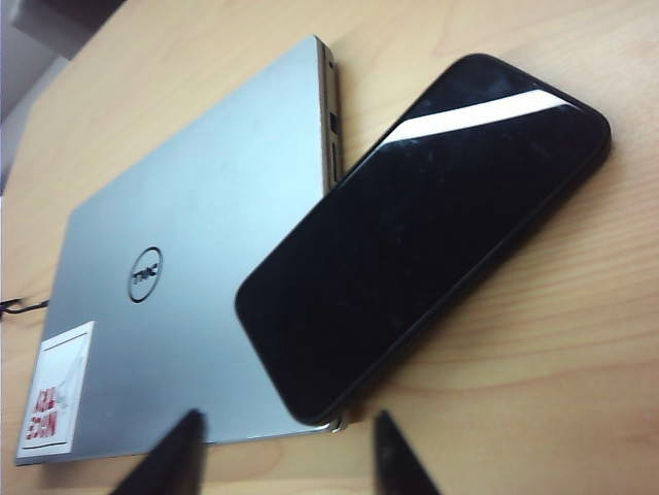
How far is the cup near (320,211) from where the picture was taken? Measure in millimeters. The camera can't see the cup from here.
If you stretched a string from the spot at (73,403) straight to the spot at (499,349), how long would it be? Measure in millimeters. About 300 mm.
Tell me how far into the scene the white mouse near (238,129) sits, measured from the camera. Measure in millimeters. I don't see a white mouse.
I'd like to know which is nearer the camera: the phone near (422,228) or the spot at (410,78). The phone near (422,228).
